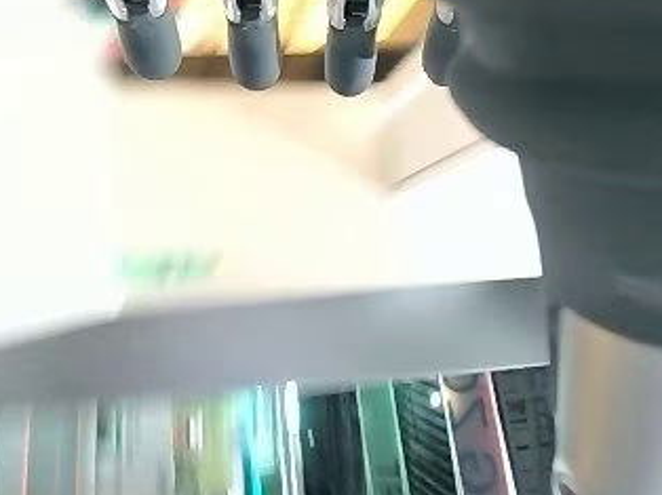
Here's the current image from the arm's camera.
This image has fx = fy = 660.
The spot at pixel <363, 1> vs the spot at pixel <576, 352>: is the first one nearer the camera? Write 1 for yes and 0 for no.
0
Can you tell how far the spot at pixel <597, 95> is from the camera? No need to be exact. Write numbers in words.
six centimetres
The spot at pixel <616, 78> is how far from the camera? No need to be exact. Write numbers in words.
six centimetres
Roughly how far is the spot at pixel <616, 78> from the spot at pixel <363, 1> in the actual scene? No need to be exact. Write numbers in words.
eleven centimetres
Can you tell how far the spot at pixel <572, 361> is from the camera? No need to be exact. Write numbers in words.
eight centimetres
Has the spot at pixel <526, 78> got more than 2.7 centimetres of space between it and the camera? Write 1 for yes and 0 for no.
1
